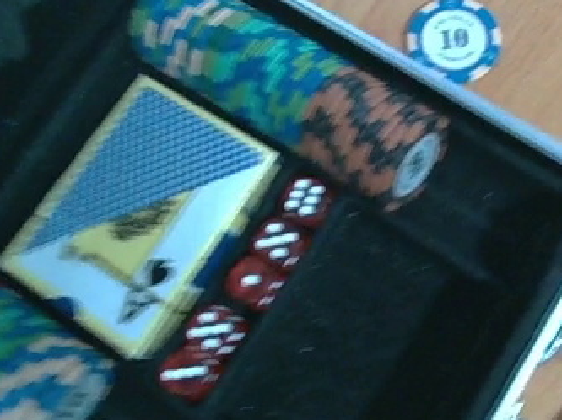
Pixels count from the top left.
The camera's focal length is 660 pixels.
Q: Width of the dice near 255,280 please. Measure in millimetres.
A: 19 mm
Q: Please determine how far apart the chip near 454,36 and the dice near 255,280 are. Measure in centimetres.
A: 13.4 cm
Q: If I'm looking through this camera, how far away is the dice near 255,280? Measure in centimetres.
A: 24.8 cm
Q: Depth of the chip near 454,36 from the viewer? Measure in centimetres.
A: 28.3 cm
